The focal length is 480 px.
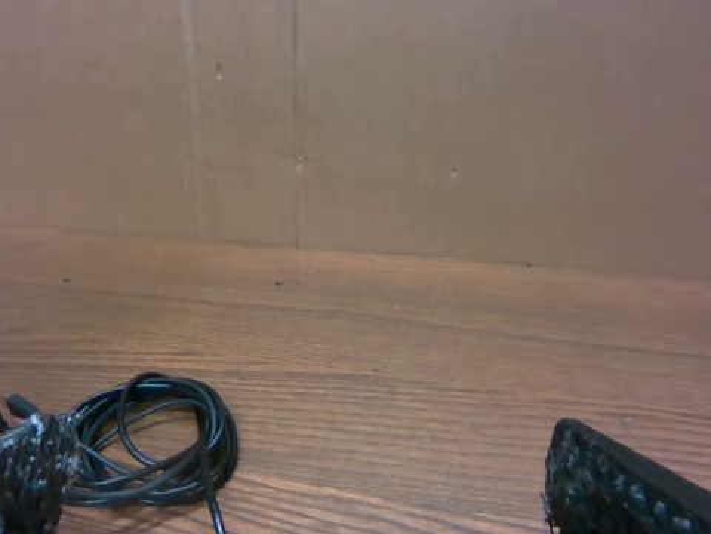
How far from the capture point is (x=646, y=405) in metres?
0.389

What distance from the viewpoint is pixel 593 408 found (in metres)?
0.382

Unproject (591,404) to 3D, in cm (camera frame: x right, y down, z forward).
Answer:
(18.2, 10.6, 38.8)

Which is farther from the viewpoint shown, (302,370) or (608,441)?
(302,370)

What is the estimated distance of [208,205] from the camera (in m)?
0.651

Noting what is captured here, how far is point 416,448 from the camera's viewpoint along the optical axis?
13.30 inches

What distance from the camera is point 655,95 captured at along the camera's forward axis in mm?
530

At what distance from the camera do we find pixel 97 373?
397mm

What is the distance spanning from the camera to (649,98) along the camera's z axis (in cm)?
53.2

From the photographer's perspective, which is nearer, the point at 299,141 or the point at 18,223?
the point at 299,141

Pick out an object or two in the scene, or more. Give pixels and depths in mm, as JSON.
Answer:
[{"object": "brown cardboard wall", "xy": [440, 120], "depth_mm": 569}, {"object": "coil", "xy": [217, 436], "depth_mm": 309}]

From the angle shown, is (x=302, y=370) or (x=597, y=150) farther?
(x=597, y=150)

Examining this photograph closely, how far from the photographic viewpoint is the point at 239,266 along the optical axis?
1.963ft

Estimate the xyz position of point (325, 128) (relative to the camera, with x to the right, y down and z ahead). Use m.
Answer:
(-0.038, -0.170, 0.590)

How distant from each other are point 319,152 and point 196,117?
167 millimetres

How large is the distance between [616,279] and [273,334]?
1.347 ft

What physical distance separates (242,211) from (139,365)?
0.290 meters

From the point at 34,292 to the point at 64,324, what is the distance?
0.095 meters
